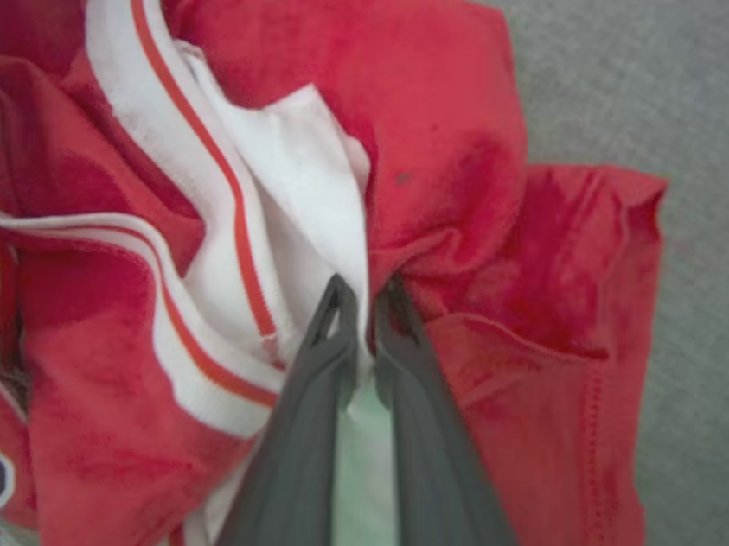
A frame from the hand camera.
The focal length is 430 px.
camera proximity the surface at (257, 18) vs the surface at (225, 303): surface at (225, 303)
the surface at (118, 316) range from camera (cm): 10.5
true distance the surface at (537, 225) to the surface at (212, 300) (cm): 8.2
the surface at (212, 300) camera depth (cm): 9.4
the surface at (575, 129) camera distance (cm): 11.7
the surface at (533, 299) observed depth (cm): 10.9
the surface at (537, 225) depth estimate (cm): 10.8
